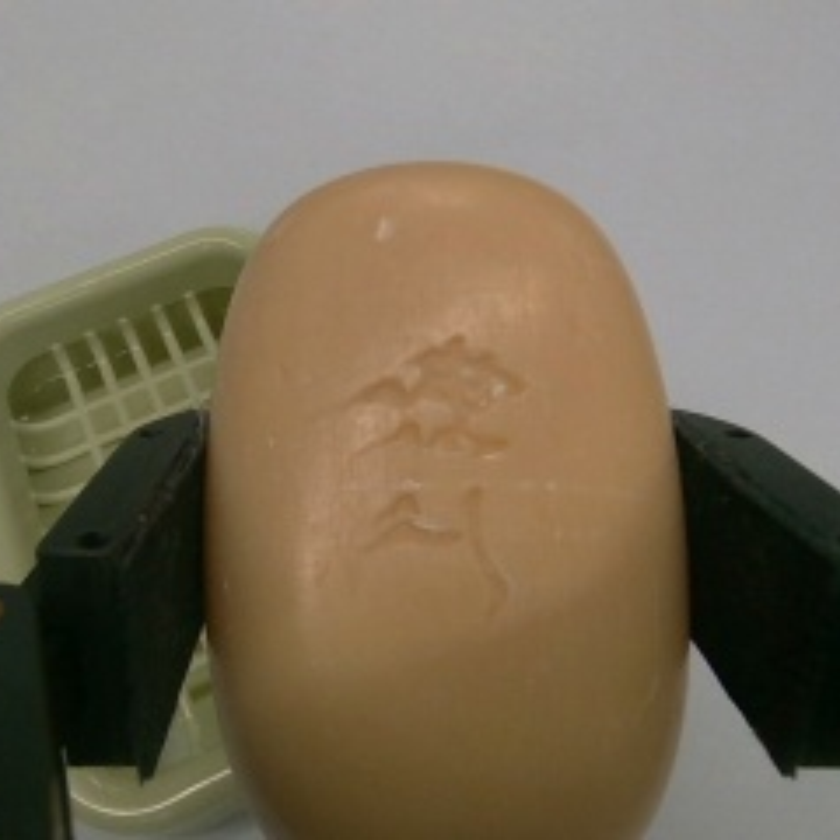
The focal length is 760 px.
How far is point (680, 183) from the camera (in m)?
0.230
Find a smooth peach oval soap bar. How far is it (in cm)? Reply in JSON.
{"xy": [449, 582], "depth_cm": 7.1}
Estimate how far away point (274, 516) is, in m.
0.076
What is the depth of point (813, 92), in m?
0.245
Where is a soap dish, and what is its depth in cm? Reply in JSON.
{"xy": [89, 358], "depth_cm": 19.0}
